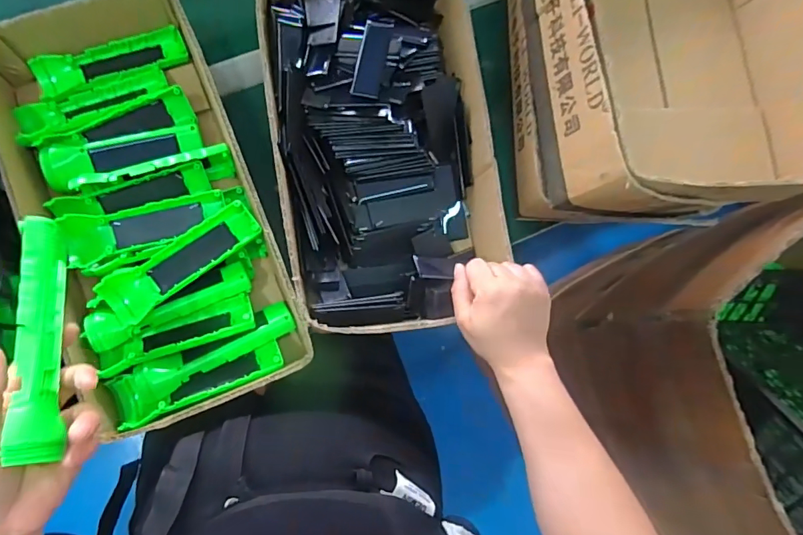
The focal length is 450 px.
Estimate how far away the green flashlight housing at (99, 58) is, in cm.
50.9
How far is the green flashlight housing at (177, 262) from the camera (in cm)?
45.6
